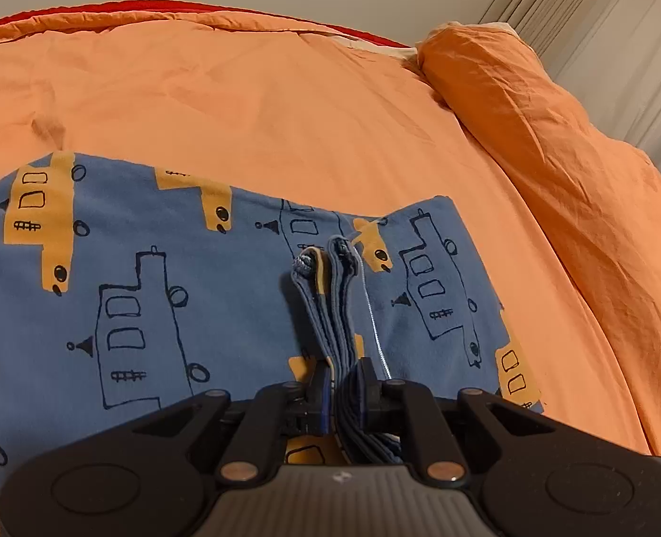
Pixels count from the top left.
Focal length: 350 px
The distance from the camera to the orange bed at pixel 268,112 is 11.6 inches.
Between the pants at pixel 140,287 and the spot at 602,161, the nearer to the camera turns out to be the pants at pixel 140,287.
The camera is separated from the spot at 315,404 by 3.8 inches.
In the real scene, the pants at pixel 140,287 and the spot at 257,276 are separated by 2.5 inches, point to point.
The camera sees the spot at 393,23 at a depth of 61.6 inches.
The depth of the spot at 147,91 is 9.6 inches.
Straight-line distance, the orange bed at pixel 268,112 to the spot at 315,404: 10.8 inches.
